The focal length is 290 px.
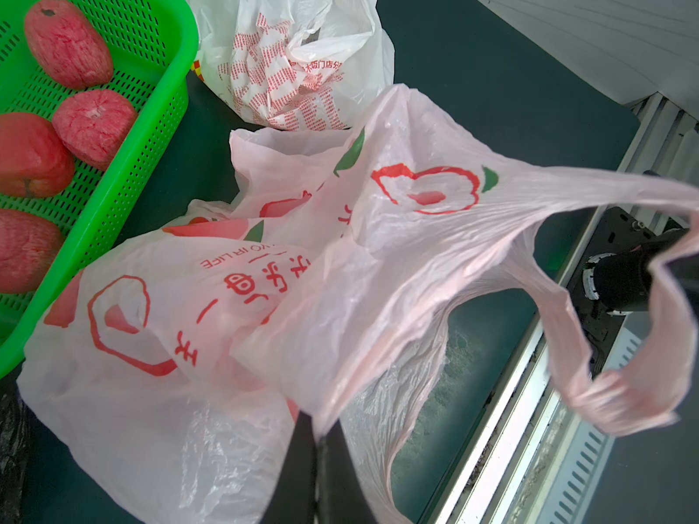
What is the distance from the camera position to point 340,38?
308 mm

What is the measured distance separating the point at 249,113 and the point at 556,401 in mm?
459

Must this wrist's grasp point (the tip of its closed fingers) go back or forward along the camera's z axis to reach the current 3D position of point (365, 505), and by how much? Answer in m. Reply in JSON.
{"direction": "back", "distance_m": 0.035}

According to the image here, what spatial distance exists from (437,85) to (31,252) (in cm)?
49.3

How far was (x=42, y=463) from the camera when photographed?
24.7 centimetres

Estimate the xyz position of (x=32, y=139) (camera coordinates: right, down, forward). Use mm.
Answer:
(-287, -104, 232)

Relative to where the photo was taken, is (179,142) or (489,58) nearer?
(179,142)

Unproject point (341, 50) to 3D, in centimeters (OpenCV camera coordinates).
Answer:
(-1.0, -21.1, 30.9)

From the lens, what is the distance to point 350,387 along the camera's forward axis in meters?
0.093

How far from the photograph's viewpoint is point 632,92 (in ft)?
1.645

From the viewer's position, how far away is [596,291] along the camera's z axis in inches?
15.11

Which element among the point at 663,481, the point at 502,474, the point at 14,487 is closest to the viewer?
the point at 14,487

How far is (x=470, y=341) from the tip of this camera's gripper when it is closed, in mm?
305

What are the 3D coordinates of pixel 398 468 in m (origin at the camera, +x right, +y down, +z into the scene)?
(0.049, 0.201, 0.317)

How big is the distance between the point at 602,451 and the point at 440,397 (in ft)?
0.629

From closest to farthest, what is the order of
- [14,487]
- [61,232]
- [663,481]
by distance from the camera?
[14,487] → [61,232] → [663,481]

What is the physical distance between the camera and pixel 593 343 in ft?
1.231

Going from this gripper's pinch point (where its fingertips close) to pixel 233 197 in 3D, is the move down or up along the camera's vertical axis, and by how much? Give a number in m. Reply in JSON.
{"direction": "up", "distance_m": 0.119}

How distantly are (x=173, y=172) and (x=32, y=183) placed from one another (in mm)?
123

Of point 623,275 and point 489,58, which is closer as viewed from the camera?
point 623,275

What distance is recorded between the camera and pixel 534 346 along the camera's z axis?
0.372 metres

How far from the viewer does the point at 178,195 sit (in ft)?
1.034

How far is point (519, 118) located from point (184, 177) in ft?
1.477

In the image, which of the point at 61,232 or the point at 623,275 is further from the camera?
the point at 623,275

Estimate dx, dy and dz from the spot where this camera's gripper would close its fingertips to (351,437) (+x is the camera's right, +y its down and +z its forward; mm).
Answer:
(11, 112, 197)

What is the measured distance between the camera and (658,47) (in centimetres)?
44.9

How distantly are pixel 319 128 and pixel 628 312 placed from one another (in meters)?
0.413
